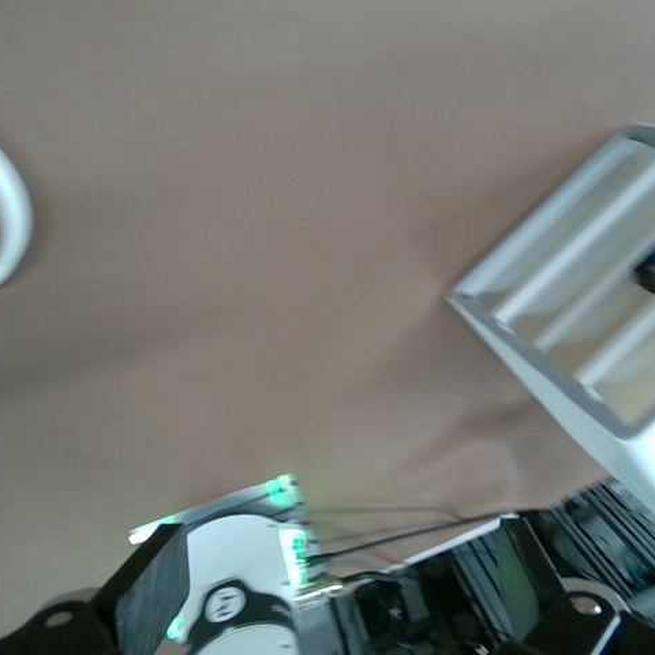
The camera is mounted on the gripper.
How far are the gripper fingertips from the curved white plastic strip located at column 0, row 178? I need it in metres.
From the end effector fingertips to the curved white plastic strip located at column 0, row 178 it is 0.409 m.
